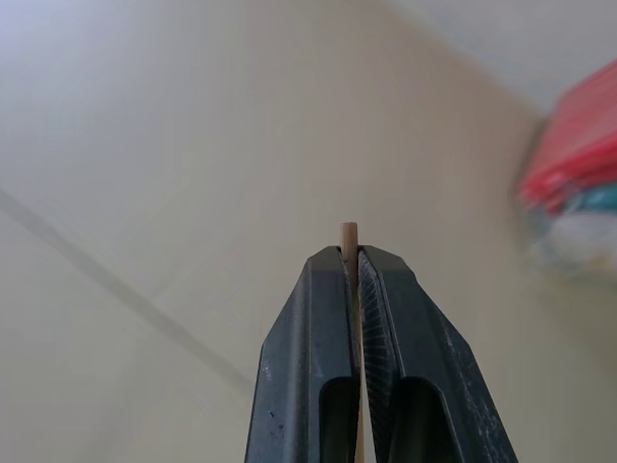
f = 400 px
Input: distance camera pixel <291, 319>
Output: From the lens, pixel <291, 319> is about 2.8 inches away.
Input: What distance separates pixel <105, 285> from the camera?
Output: The depth of pixel <105, 285> is 8.5 inches.
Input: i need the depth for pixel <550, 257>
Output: Relative to the camera, pixel <550, 257> sits at a depth of 11.4 inches.
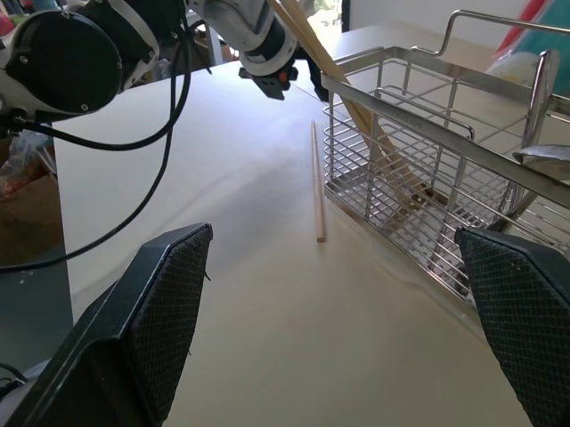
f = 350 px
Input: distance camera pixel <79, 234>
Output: From the lens, pixel <79, 234> is about 14.9 inches away.
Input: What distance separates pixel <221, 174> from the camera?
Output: The depth of pixel <221, 174> is 17.3 inches.
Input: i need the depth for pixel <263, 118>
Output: Relative to the camera, pixel <263, 118> sits at a depth of 21.1 inches.
